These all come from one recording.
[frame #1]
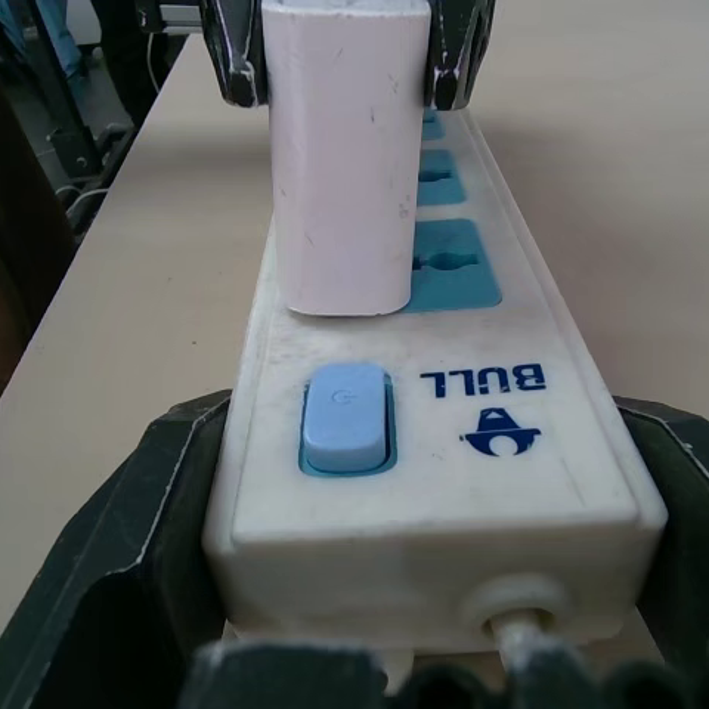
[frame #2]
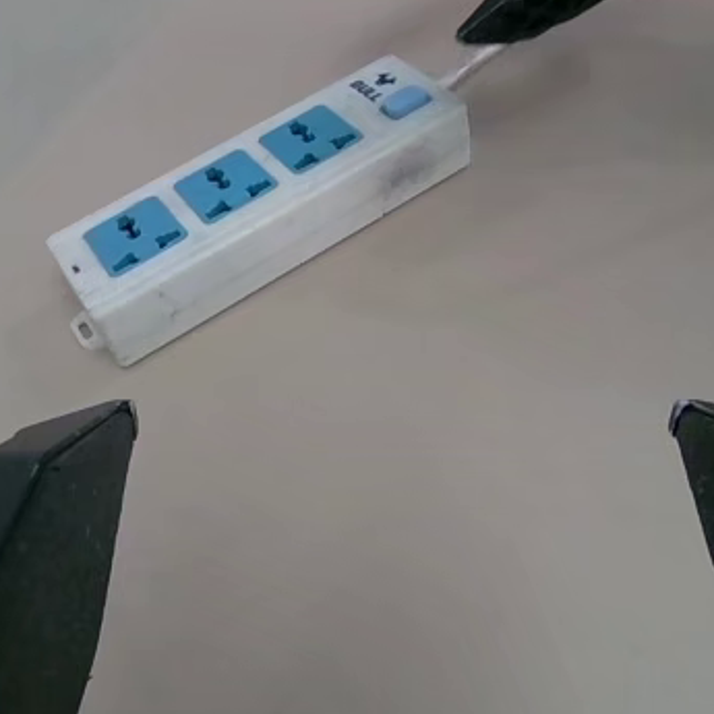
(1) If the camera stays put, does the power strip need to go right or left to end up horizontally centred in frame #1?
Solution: left
